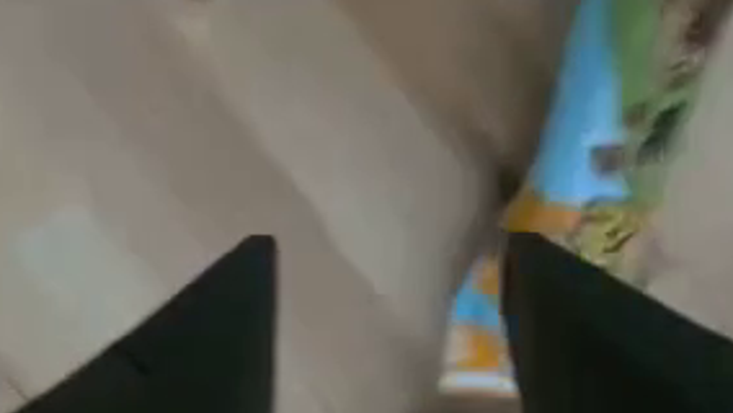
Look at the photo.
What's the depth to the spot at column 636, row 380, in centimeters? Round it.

Maybe 7 cm.

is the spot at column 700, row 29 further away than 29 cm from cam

no

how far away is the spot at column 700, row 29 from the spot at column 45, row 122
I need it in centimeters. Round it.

My estimate is 14 cm.

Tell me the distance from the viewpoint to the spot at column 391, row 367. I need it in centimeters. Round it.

That's 20 cm.

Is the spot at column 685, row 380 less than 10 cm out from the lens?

yes

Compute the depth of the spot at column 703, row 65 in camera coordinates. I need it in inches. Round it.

6 in or so.

